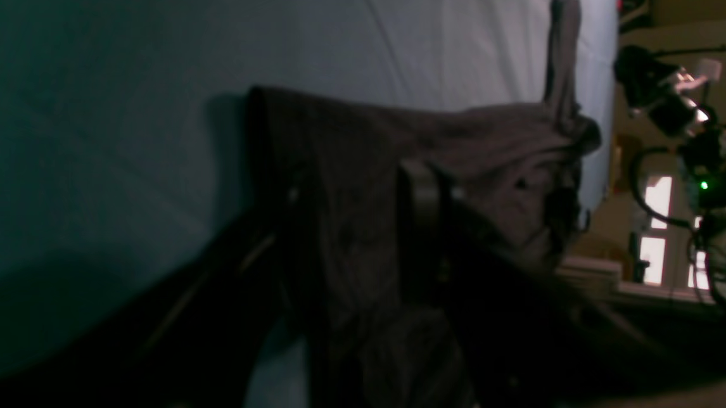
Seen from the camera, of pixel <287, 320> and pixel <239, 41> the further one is pixel <287, 320>.
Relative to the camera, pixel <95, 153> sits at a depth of 98 mm.
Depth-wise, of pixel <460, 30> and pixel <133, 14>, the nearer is pixel <133, 14>.
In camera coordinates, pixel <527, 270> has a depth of 68 mm.
